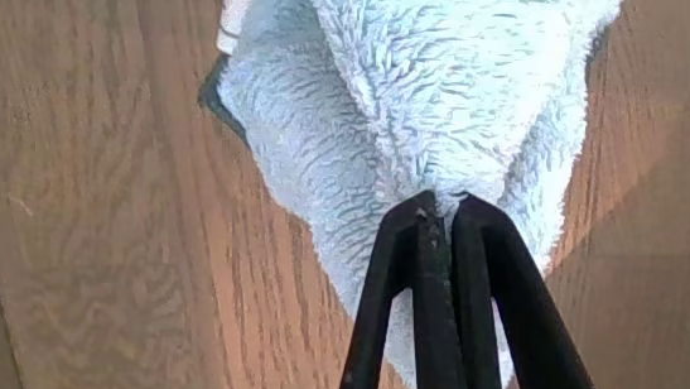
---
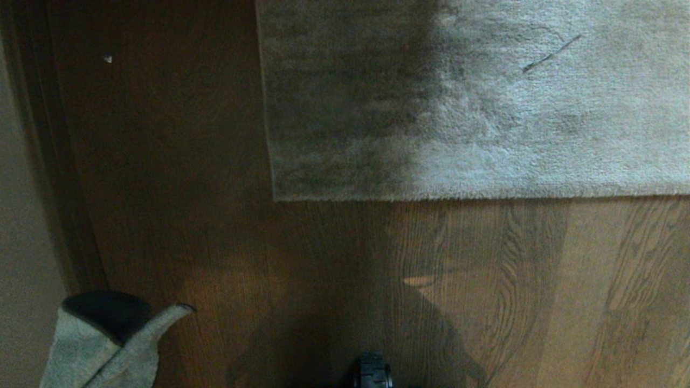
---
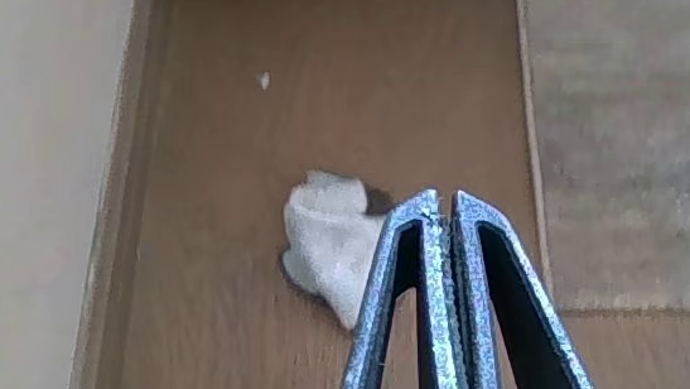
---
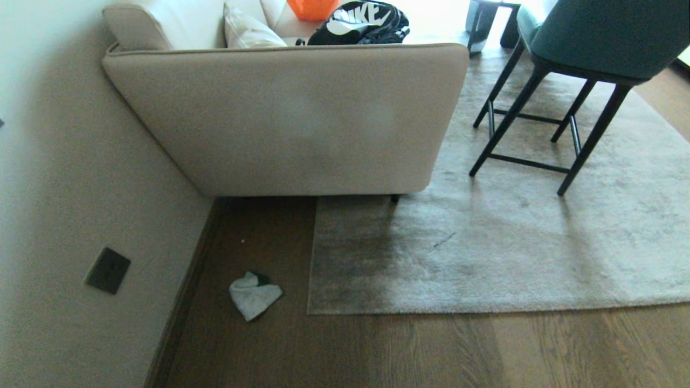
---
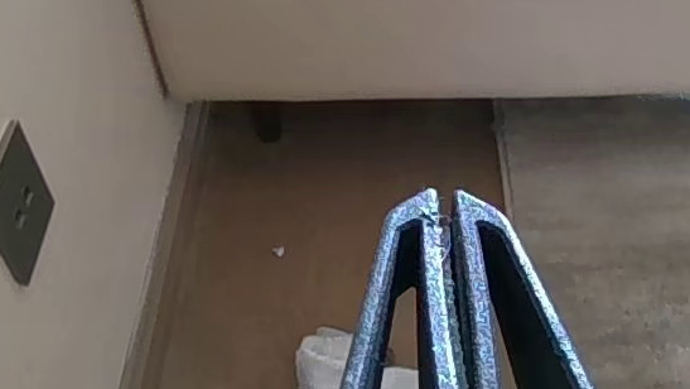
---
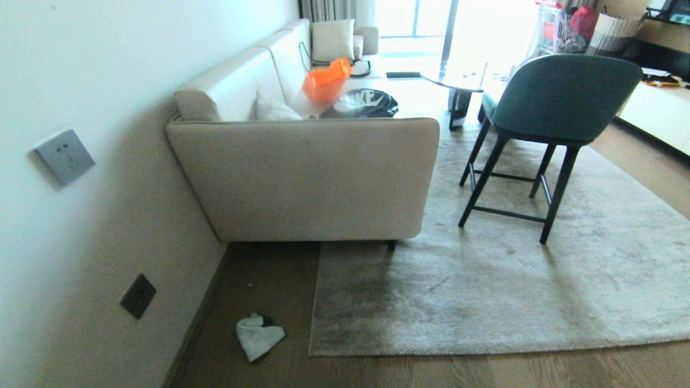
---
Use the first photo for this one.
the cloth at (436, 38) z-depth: 0.14 m
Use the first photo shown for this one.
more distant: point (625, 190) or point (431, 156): point (625, 190)
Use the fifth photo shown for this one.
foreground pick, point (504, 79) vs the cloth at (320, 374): the cloth at (320, 374)
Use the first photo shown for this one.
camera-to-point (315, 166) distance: 0.16 m
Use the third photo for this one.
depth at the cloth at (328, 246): 0.75 m
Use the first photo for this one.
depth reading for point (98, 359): 0.53 m
